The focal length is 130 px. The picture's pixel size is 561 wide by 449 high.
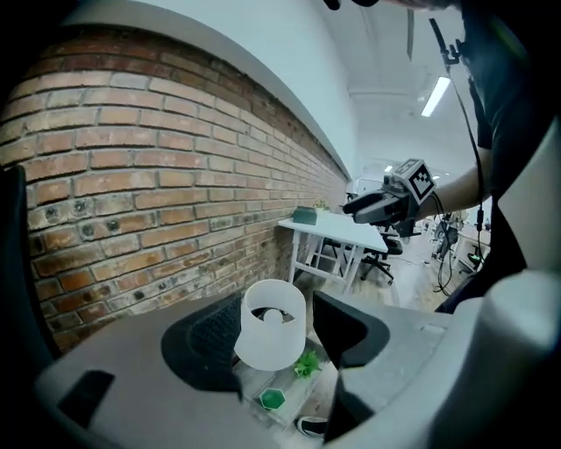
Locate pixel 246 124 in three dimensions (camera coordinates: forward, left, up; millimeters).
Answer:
(499, 148, 456)

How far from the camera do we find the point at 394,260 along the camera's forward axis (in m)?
2.04

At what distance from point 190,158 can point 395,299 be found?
80.97 inches

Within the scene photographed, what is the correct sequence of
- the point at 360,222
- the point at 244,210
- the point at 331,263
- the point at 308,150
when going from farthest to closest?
the point at 331,263, the point at 308,150, the point at 244,210, the point at 360,222

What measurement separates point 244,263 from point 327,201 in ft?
5.20

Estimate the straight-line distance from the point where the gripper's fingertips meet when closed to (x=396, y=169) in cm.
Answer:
33.8

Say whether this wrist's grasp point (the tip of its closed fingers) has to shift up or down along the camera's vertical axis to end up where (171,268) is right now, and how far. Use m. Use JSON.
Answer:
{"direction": "down", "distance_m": 0.098}

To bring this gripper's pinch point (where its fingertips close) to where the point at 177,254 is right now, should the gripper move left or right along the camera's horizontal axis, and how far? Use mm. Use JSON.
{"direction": "left", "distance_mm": 366}

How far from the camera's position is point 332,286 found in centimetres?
136.9

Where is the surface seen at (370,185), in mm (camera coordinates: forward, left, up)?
(4267, -3361, 1502)

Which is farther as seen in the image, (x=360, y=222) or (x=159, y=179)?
(x=159, y=179)

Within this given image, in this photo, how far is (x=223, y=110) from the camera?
39.4cm

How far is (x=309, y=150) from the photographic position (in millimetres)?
1061

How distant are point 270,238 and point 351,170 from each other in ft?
8.79

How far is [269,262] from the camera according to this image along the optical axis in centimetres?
91.5

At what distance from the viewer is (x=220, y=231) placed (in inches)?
20.93

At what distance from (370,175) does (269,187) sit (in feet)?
17.00

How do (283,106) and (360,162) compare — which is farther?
(360,162)

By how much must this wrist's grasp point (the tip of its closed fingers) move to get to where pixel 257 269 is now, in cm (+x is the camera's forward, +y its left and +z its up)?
(70.0, 15.1, -22.5)

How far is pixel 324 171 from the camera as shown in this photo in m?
1.51

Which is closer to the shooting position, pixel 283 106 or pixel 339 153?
pixel 283 106

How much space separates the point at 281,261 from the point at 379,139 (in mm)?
4085

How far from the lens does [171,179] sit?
0.33 m

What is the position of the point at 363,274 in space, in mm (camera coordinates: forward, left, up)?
(1521, -1097, -648)

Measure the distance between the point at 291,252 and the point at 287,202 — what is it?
486 millimetres

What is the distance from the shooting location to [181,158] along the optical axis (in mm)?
337

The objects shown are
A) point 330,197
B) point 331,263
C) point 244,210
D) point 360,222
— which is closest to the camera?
point 360,222
